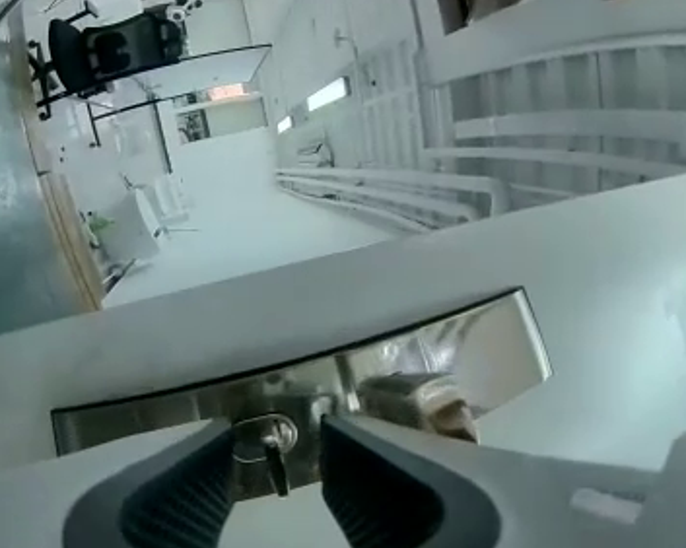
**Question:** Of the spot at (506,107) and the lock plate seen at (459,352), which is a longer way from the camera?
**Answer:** the spot at (506,107)

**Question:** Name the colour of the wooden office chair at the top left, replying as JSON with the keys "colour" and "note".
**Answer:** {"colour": "black", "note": "The chair at the top left is a black office swivel chair, and it doesn't look wooden."}

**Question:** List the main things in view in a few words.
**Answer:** Gripper fingers, shiny metal plate, key in a lock, white surface, office chair, desk, white pipes, plant.

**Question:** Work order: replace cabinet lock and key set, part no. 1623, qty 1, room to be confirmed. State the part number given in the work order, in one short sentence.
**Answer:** The part number is 1623.

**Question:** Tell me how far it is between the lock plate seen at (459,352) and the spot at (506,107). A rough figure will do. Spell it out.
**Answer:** six feet

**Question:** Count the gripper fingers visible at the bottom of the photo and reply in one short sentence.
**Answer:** There are two gripper fingers.

